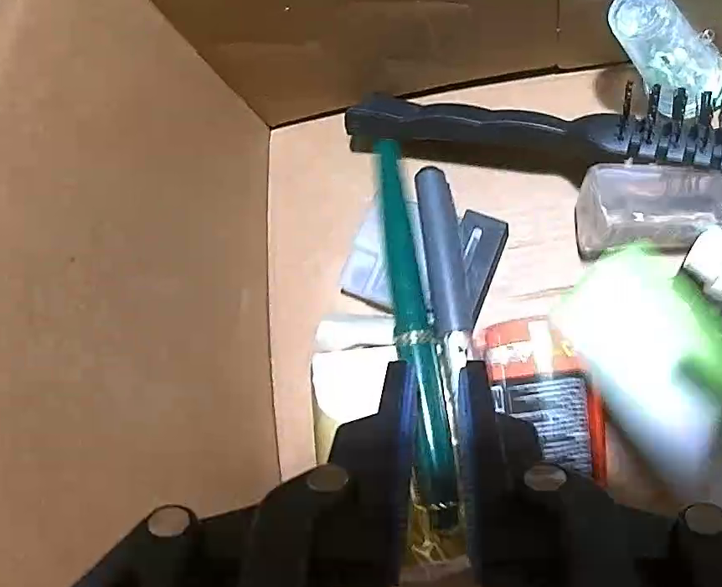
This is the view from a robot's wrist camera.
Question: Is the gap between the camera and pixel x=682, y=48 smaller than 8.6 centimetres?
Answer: no

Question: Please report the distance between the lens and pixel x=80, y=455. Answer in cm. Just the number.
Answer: 10.3

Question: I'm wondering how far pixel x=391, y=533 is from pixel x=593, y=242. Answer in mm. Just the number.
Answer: 119

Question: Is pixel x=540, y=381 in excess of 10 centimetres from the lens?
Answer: yes

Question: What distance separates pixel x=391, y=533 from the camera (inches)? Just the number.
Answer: 3.0

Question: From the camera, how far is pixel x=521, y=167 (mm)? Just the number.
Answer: 186

